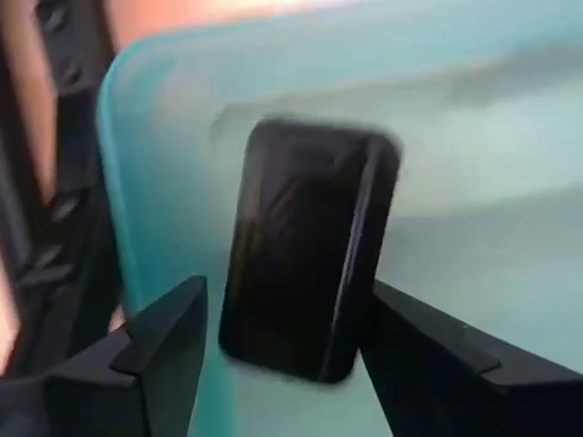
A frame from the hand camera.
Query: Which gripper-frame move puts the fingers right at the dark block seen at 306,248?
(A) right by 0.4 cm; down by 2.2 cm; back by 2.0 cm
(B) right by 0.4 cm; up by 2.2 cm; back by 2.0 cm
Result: (B)
